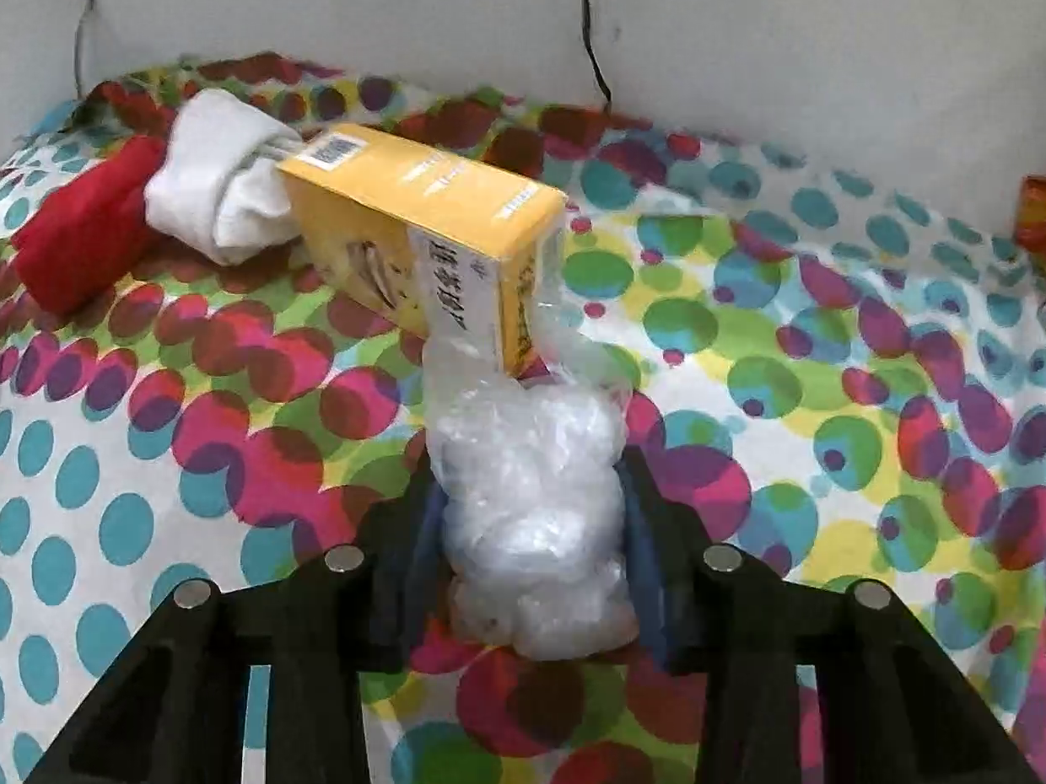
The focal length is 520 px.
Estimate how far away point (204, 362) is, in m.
0.153
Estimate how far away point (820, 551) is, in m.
0.112
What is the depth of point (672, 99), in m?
0.219
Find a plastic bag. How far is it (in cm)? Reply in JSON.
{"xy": [524, 461], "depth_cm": 9.7}
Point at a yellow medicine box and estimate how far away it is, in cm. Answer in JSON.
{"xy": [439, 240], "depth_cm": 11.7}
